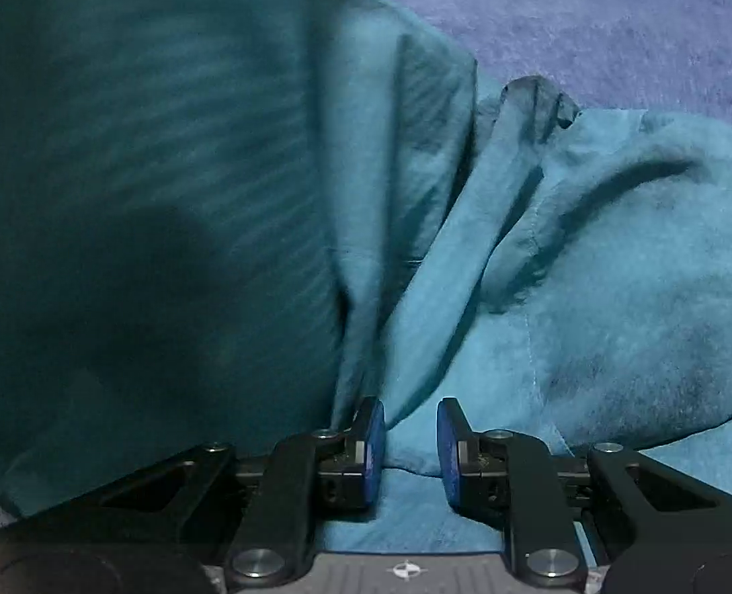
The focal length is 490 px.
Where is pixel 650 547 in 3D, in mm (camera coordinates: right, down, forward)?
(37, 34, 53)

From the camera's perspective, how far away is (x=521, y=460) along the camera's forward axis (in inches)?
3.46

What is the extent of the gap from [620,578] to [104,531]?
0.070 m

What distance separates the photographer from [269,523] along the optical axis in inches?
2.69

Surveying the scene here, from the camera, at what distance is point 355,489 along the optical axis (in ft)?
0.312

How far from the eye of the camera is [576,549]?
5.7cm

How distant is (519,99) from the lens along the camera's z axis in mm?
215

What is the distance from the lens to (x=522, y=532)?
0.207ft

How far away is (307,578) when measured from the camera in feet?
0.184

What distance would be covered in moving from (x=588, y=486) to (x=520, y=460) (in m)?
0.014

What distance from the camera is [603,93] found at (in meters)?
0.464

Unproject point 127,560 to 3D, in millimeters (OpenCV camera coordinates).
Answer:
(-32, 34, 54)

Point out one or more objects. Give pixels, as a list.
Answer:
- rumpled blue blanket [671,30]
- teal garment [638,298]
